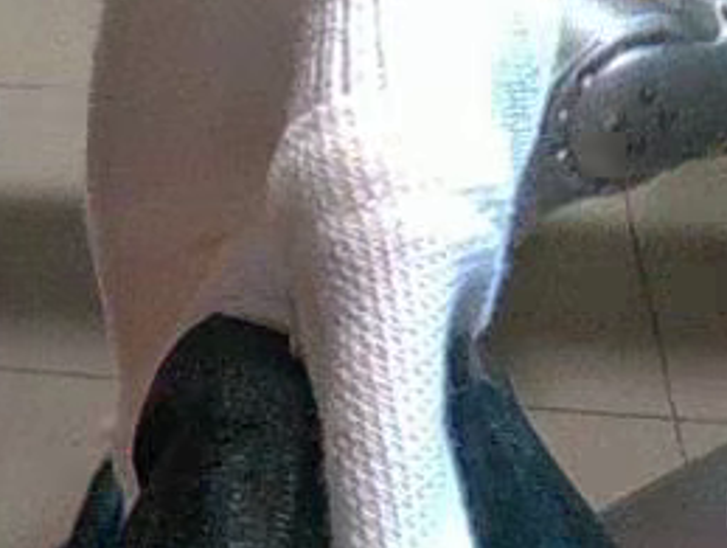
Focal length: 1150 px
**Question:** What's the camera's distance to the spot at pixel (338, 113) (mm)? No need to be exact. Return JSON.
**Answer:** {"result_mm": 69}

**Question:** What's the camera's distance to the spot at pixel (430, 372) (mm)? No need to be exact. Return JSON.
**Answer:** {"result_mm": 66}

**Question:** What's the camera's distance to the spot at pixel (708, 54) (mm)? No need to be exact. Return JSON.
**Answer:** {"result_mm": 336}

